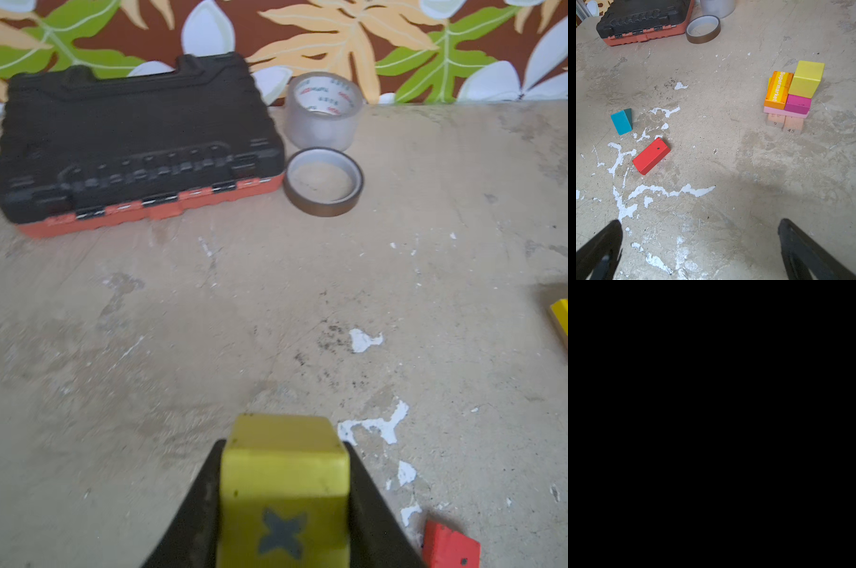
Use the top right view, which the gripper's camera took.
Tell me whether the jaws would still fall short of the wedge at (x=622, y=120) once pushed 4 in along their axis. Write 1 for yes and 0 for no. 1
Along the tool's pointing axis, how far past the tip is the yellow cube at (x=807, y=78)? The yellow cube at (x=807, y=78): 14.0 cm.
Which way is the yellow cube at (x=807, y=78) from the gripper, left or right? I'd say right.
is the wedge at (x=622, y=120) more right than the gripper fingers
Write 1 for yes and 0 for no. 0
